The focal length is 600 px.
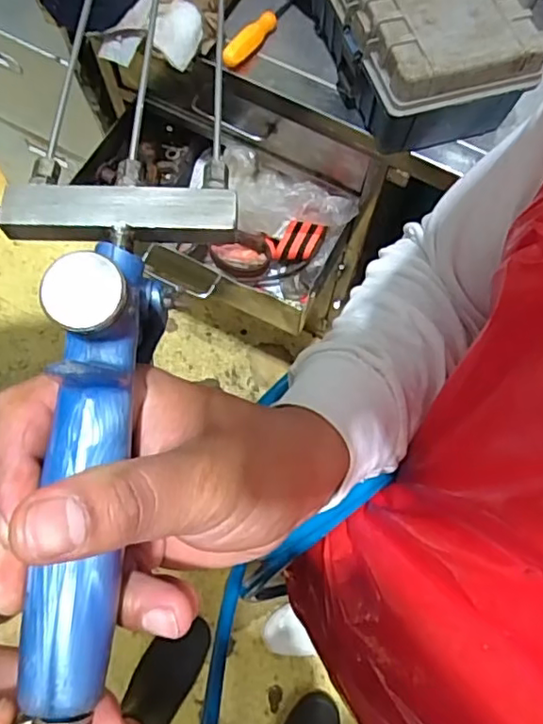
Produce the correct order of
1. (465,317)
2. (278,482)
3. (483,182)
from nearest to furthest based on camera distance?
(278,482) → (483,182) → (465,317)

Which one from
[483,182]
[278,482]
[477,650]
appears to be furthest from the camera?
[483,182]

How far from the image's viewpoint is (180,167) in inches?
34.25

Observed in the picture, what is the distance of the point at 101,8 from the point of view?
0.62 meters

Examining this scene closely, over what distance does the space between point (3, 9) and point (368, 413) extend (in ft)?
2.89

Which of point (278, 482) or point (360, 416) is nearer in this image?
point (278, 482)

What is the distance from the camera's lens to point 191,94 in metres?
0.80

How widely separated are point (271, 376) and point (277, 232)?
642mm

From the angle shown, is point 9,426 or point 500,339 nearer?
point 9,426

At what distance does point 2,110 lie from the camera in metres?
1.16

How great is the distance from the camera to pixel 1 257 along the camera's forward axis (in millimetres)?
1508

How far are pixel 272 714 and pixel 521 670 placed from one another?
1.18m

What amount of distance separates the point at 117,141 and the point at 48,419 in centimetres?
79.1

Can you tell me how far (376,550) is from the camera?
1.180 ft

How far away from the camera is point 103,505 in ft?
0.58

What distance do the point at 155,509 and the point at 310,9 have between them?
0.65m

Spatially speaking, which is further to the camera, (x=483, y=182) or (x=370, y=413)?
(x=483, y=182)

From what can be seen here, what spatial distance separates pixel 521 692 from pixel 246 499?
128 millimetres

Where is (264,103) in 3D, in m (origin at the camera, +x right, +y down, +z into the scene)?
(-0.008, -0.295, 0.657)

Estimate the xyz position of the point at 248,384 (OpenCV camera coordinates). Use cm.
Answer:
(-5.5, 4.5, 143.6)

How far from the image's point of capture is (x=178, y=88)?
0.80 meters

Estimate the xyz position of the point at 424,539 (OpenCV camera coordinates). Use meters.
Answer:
(0.077, 0.087, 0.313)

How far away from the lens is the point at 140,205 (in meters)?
0.23
